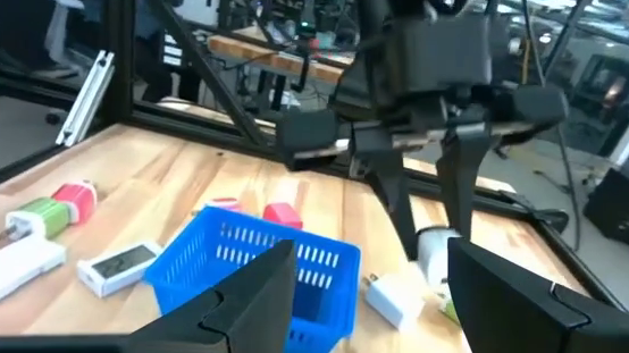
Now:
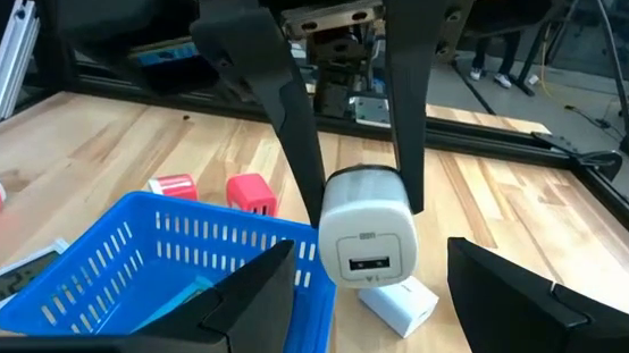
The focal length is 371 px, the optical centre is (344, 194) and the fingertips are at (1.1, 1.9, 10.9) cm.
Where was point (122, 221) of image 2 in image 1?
[201, 228]
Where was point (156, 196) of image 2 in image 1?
[229, 211]
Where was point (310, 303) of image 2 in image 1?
[330, 299]
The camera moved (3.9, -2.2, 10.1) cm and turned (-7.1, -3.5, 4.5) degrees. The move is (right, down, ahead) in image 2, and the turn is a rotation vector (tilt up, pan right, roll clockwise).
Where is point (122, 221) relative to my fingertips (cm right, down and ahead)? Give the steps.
Same point in image 1: (201, 228)
Lens distortion: small
Corrected for the turn = (201, 228) rotated by (7.1, 3.5, -4.5) degrees = (228, 192)
Disparity in x = 228 - 122 = 106 px
Pixels from centre = 228 - 344 = -116 px
Depth = (focal length · move right - pixels from centre · move ahead) / disparity = (371 · 3.9 - (-116) · 10.1) / 106 = (1446.9 - (-1171.6)) / 106 = 2618.5 / 106 = 24.7 cm
Right of the camera ≈ -15.0 cm
Down from the camera ≈ 1.8 cm
From the fingertips = (right, down, depth) - fingertips = (-15.0, 1.8, 24.7) - (1.1, 1.9, 10.9) = (-16.1, -0.1, 13.8) cm
Between the fingers? no
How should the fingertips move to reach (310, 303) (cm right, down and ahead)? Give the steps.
Same point in image 1: (330, 299)
Lens distortion: small
Corrected for the turn = (330, 299) rotated by (7.1, 3.5, -4.5) degrees = (359, 251)
Disparity in y = 251 - 303 = -52 px
Pixels from centre = 251 - 194 = 57 px
Depth = (focal length · move down - pixels from centre · move ahead) / disparity = (371 · (-2.2) - 57 · 10.1) / (-52) = (-816.2 - 575.7) / (-52) = -1391.9 / (-52) = 26.8 cm
Right of the camera = (x - centre x) · depth / focal length = (310 - 344) · 26.8 / 371 = -2.5 cm
Down from the camera = (y - centre y) · depth / focal length = (303 - 194) · 26.8 / 371 = 7.9 cm
From the fingertips = (right, down, depth) - fingertips = (-2.5, 7.9, 26.8) - (1.1, 1.9, 10.9) = (-3.6, 6.0, 15.9) cm
Between the fingers? no
